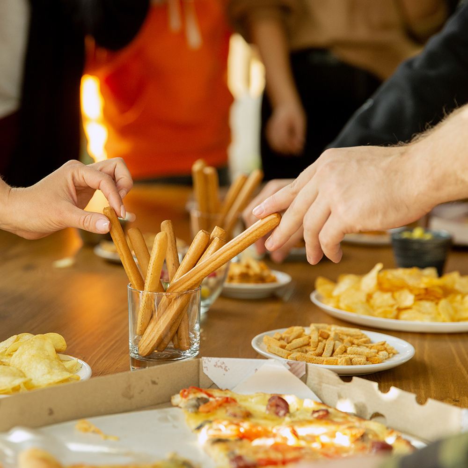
1. What distance is the clear drinking glass @ column 166, row 307 from the camera at?
A. 554 millimeters
B. 335 millimeters
C. 1514 millimeters
D. 916 millimeters
D.
2. Tell me the distance between the breadstick @ column 198, row 276 and the white plate @ column 350, row 370.
A. 190 millimeters
B. 59 millimeters
C. 106 millimeters
D. 342 millimeters
A.
3. The breadstick @ column 198, row 276: more than 600 millimeters from the lens or not?
A. Yes
B. No
A.
